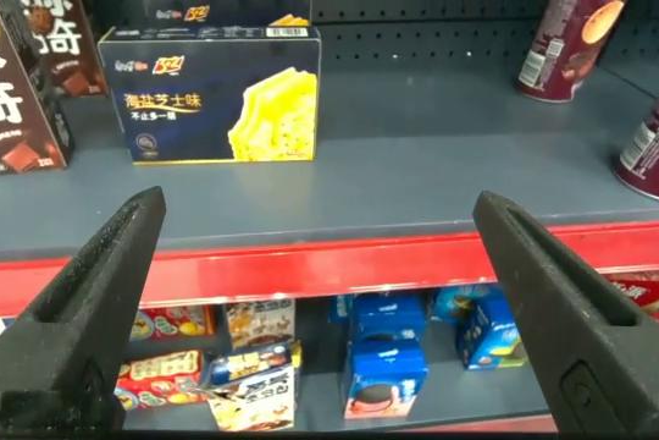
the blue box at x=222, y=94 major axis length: 0.154 metres.
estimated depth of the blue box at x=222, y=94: 0.308 metres.
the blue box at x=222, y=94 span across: 0.102 metres.
